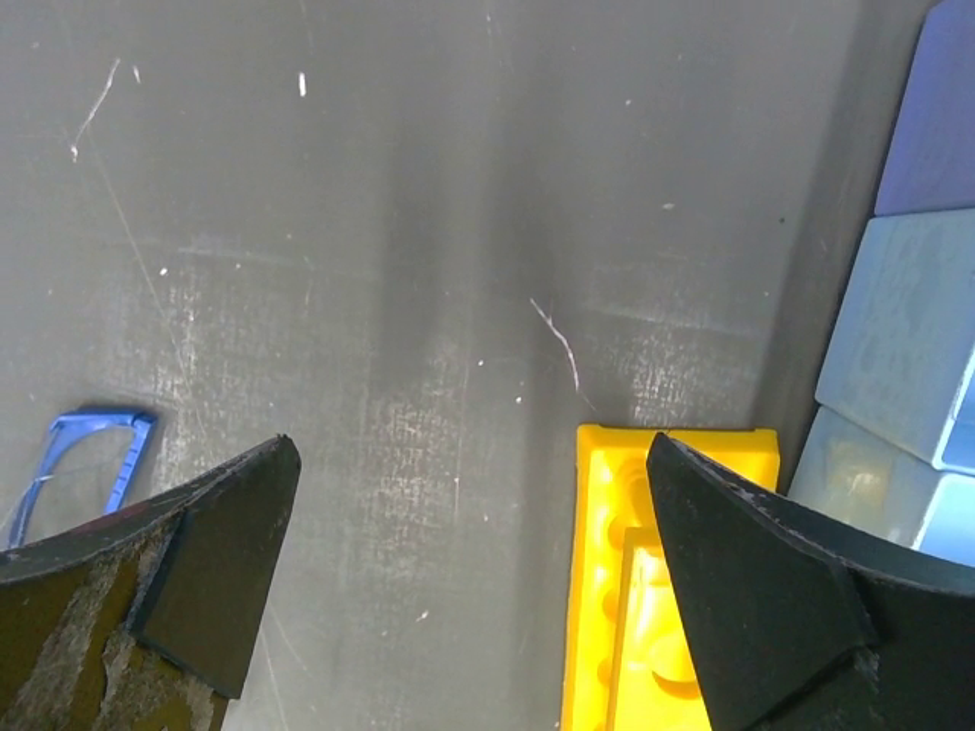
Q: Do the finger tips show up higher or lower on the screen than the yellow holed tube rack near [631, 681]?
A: Higher
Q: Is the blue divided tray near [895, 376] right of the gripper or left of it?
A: Right
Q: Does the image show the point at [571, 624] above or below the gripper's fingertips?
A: Below
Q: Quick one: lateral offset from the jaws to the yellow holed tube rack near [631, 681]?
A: Right by 5.2 cm
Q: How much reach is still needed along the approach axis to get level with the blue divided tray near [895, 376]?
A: 3.8 cm
